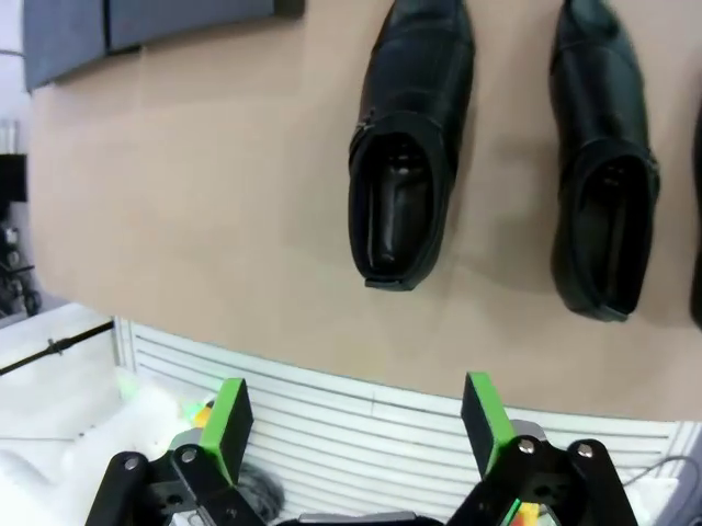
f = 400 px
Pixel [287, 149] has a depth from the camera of 0.368 metres.
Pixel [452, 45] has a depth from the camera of 0.268 metres.
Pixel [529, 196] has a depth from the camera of 0.314 metres.
